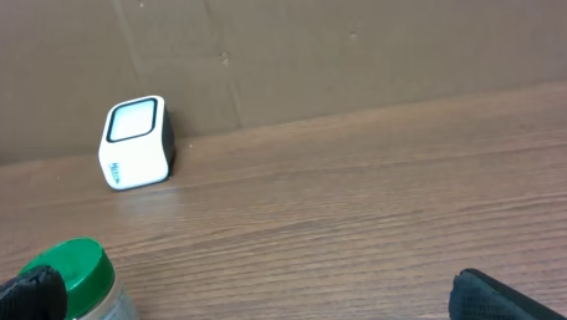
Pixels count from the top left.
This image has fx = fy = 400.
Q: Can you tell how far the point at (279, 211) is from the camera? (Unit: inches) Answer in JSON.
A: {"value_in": 17.1}
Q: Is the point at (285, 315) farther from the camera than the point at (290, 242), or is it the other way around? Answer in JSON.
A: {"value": "point at (290, 242)"}
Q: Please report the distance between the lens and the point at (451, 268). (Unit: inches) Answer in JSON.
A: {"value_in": 12.8}
